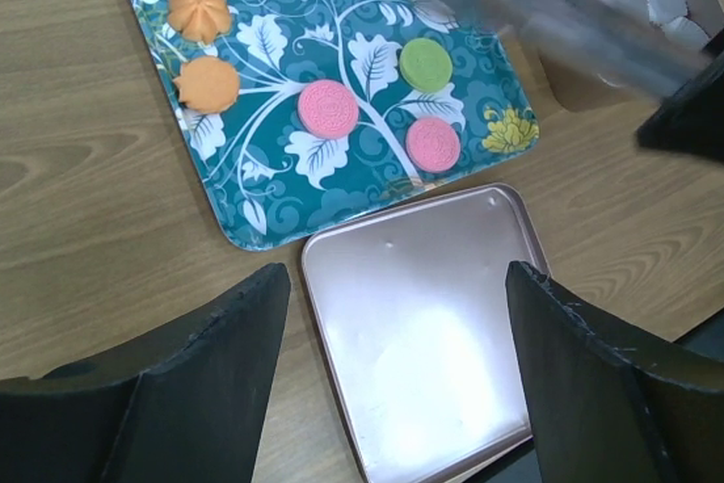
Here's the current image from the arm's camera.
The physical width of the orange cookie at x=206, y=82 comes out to 3.9 centimetres.
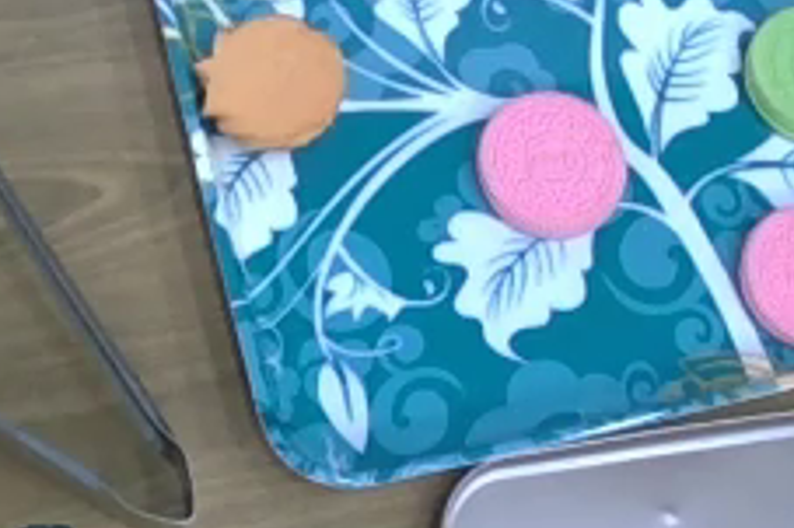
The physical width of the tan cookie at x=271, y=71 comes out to 3.8 centimetres.
